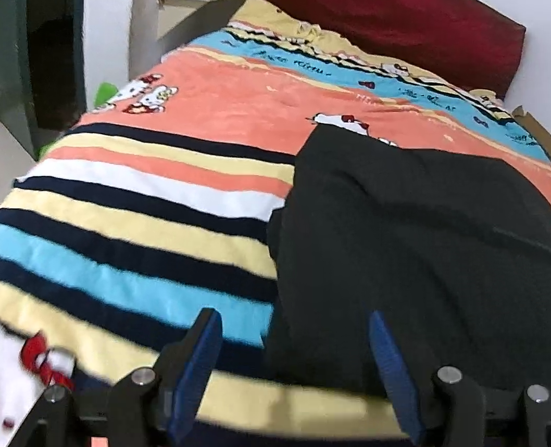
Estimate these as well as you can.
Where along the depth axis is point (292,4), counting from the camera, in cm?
127.8
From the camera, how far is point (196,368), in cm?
8.2
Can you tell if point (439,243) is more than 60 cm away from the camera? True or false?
false
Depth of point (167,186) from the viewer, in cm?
42.0
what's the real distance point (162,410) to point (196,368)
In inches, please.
0.8
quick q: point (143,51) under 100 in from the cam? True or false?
true
